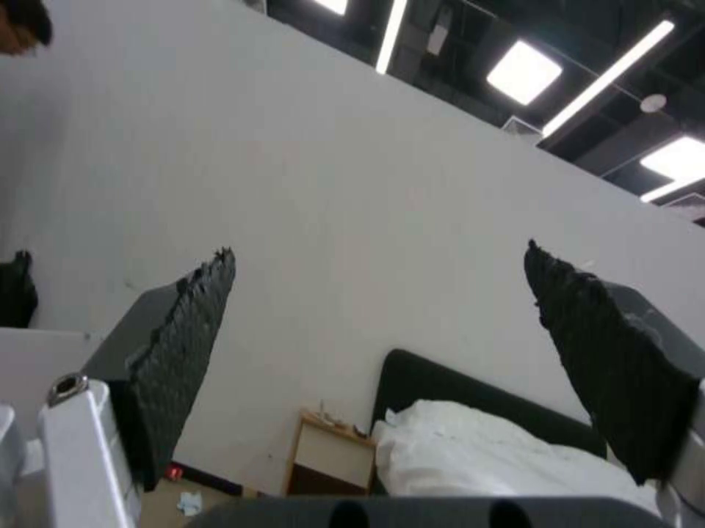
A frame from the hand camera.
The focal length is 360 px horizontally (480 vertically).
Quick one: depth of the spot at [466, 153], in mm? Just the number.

2252

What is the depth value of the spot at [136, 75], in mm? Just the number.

1991

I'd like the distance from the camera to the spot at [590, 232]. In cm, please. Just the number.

232.7

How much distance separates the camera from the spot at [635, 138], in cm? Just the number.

442.9

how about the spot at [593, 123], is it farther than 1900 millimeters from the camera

Yes.

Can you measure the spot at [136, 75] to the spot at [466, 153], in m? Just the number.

1.964

